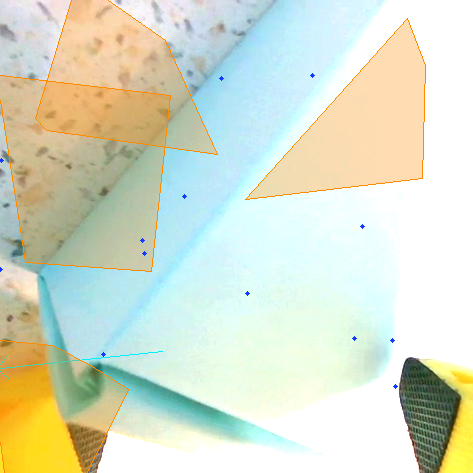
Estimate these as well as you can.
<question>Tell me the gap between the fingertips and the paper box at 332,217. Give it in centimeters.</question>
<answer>4.5 cm.</answer>
